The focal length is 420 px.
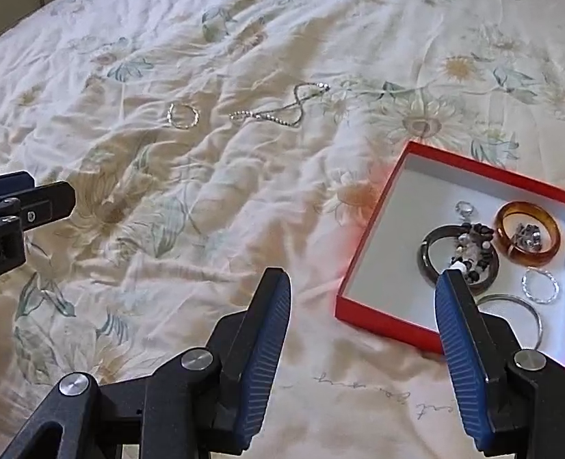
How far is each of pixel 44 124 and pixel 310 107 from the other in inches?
14.90

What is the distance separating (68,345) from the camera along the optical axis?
319mm

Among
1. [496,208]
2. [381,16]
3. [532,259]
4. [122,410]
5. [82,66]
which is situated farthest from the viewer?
[381,16]

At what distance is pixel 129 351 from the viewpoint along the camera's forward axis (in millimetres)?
317

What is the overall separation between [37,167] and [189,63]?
29.4 cm

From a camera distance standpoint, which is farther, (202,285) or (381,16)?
(381,16)

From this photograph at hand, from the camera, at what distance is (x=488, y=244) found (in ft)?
1.20

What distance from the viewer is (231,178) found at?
0.46m

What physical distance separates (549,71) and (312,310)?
2.074 feet

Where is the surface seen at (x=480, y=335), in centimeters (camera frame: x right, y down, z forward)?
(4.4, 2.6, 8.8)

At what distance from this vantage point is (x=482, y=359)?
7.9cm

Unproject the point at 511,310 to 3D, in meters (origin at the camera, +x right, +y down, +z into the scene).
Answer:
(0.200, 0.079, 0.335)

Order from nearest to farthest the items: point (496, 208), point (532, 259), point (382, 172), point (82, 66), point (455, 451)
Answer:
1. point (455, 451)
2. point (532, 259)
3. point (496, 208)
4. point (382, 172)
5. point (82, 66)

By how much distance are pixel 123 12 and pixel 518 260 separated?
36.35 inches

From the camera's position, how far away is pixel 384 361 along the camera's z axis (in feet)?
1.04

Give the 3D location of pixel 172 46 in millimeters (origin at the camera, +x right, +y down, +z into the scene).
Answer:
(-195, -295, 646)

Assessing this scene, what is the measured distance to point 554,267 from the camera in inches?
14.00

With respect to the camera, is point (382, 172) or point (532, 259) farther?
point (382, 172)

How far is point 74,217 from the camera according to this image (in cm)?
41.3

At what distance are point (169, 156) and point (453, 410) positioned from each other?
396mm

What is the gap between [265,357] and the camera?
0.09 metres

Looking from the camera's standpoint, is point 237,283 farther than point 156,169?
No

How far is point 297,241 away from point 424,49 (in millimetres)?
461
